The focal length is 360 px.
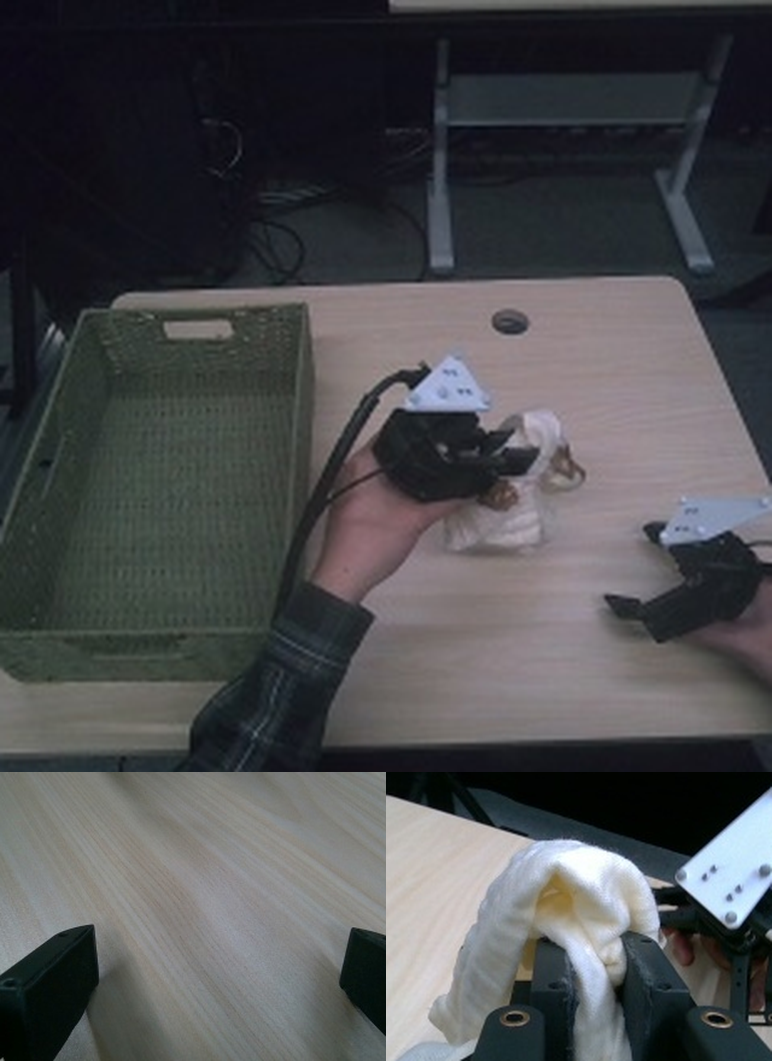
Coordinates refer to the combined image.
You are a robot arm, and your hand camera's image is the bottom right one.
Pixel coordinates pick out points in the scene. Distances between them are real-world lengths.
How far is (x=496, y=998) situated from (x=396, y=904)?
11.55 inches

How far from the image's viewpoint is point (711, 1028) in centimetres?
6.8

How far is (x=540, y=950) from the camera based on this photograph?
94mm

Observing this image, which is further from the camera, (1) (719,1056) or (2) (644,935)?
(2) (644,935)

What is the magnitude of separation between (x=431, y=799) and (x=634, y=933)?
5.189 feet

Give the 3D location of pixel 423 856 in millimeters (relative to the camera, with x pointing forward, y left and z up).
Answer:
(421, 182, 70)

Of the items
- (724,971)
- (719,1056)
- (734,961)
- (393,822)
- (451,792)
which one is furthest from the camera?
(451,792)

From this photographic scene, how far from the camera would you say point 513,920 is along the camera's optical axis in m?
0.098

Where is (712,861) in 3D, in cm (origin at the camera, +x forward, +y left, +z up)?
(23.5, -8.4, 3.4)

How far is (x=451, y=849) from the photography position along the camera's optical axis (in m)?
0.435

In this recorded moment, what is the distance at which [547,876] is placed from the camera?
0.094m

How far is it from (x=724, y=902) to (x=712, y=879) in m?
0.018

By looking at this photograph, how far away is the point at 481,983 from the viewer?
0.117 m

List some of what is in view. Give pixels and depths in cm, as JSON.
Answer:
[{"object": "cream cloth", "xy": [575, 906], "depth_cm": 9.9}]

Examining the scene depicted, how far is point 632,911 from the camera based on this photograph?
111 mm

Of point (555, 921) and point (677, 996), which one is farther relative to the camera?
point (555, 921)

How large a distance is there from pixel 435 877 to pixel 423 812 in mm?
145

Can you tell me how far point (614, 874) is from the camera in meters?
0.104
